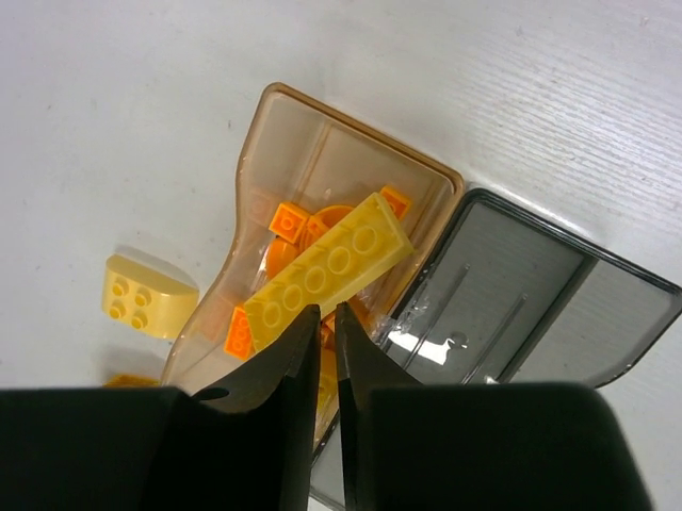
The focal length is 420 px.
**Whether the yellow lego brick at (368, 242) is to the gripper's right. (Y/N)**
Y

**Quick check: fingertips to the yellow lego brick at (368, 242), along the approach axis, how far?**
1.7 inches

